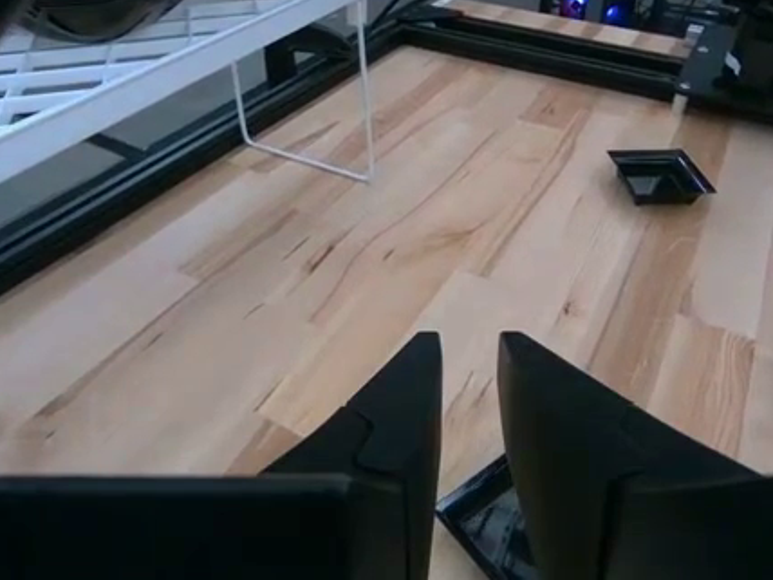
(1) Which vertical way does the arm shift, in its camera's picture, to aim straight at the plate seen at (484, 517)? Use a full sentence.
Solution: From the wrist cam's viewpoint, getting the tool on the plate seen at (484, 517) means going down.
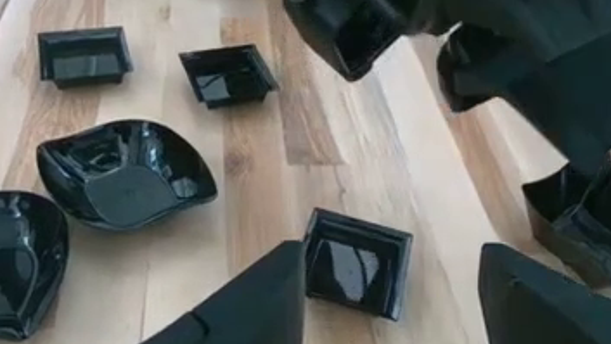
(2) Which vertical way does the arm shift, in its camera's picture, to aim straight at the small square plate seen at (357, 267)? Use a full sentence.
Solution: From the wrist cam's viewpoint, getting the tool on the small square plate seen at (357, 267) means going down.
